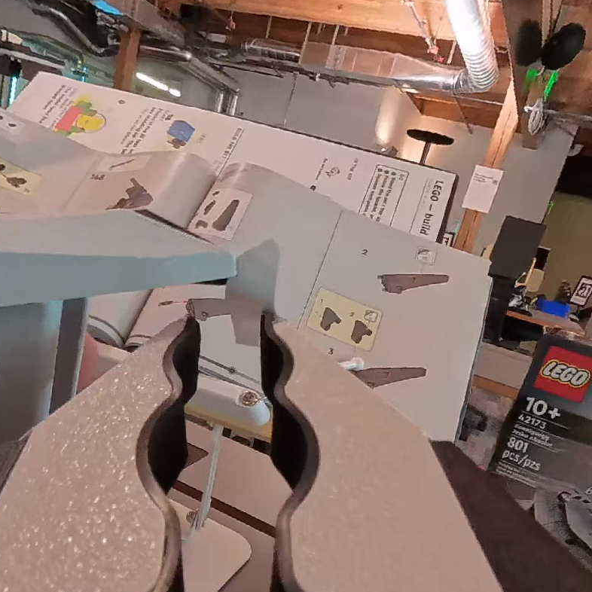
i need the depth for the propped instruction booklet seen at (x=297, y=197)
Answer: 52.8 centimetres
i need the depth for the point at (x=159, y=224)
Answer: 13.4 centimetres
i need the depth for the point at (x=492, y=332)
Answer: 371.4 centimetres
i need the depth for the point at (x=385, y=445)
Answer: 9.3 centimetres
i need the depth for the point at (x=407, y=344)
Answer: 47.8 centimetres
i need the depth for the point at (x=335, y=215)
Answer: 53.2 centimetres
